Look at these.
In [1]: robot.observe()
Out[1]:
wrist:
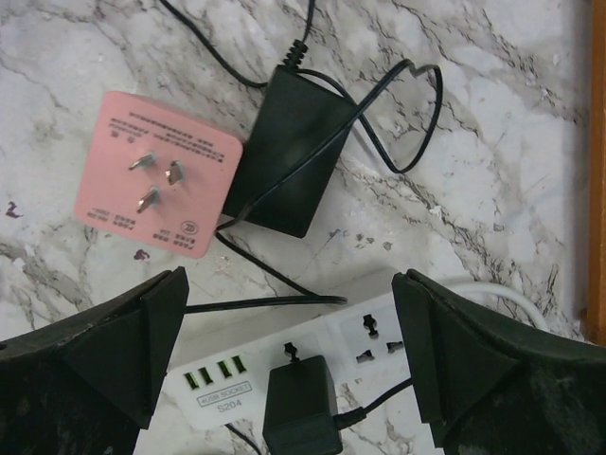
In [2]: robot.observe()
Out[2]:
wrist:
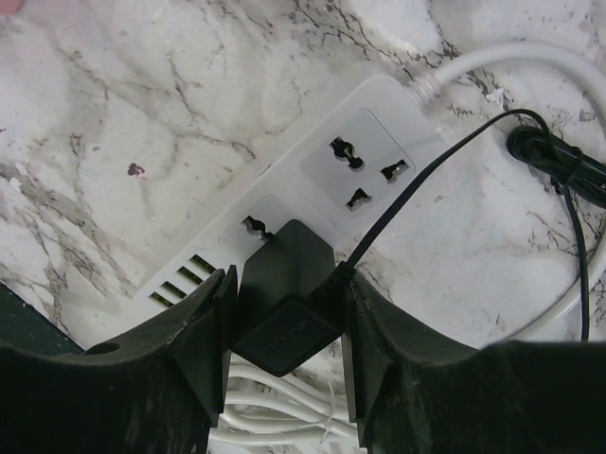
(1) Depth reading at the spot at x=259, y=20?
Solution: 16.5 centimetres
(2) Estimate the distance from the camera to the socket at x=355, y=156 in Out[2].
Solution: 14.4 centimetres
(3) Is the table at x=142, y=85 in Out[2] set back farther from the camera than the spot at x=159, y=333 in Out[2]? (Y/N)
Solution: Y
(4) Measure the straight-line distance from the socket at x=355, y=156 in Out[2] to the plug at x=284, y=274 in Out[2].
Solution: 5.4 centimetres
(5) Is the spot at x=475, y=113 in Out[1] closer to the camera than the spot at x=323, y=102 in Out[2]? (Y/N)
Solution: N
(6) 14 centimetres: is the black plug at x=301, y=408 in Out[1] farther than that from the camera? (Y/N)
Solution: Y
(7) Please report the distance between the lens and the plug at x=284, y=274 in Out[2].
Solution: 12.7 centimetres
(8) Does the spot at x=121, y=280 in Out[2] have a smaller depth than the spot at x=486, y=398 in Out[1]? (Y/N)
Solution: N
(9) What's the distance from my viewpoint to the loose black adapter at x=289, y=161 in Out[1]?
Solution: 17.6 centimetres
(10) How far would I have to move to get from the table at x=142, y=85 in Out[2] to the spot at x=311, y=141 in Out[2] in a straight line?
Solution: 10.1 centimetres
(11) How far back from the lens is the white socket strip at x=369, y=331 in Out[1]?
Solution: 22.2 centimetres
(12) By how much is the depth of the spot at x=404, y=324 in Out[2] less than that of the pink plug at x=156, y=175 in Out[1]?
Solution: 7.2 centimetres
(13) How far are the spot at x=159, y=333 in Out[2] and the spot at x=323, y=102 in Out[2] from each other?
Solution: 12.3 centimetres
